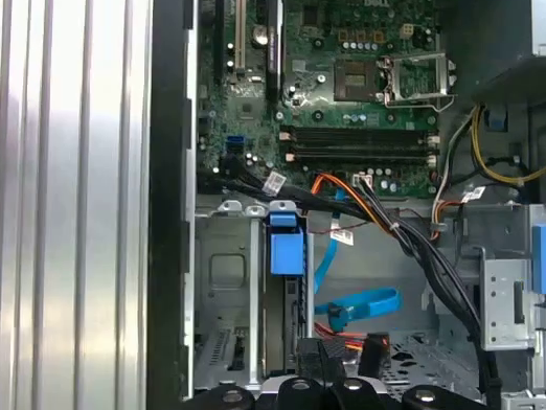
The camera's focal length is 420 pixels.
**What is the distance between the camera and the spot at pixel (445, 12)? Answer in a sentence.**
The depth of the spot at pixel (445, 12) is 41 centimetres.

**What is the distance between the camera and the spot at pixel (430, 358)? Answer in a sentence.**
The depth of the spot at pixel (430, 358) is 37 centimetres.

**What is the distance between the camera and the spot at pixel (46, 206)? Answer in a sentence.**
The depth of the spot at pixel (46, 206) is 42 centimetres.

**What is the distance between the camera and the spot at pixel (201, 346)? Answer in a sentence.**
The depth of the spot at pixel (201, 346) is 37 centimetres.

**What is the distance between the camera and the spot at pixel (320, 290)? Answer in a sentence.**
The depth of the spot at pixel (320, 290) is 43 centimetres.

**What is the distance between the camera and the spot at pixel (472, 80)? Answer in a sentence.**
The depth of the spot at pixel (472, 80) is 36 centimetres.

